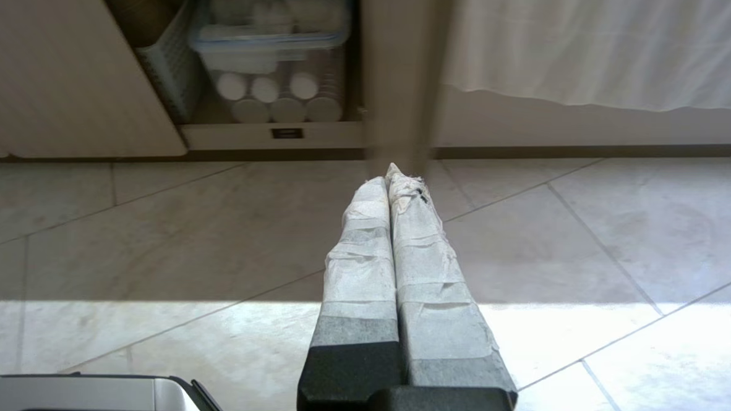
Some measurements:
depth at point (525,348) = 703 mm
direct distance point (49,222)–point (268,16) = 669 mm
point (136,210) depth (from camera) = 886 mm
farther one between point (39,155) and point (268,16) = Point (39,155)
depth reading for point (35,237) = 850 mm
foreground pick, point (282,371) vs point (49,222) = Point (282,371)
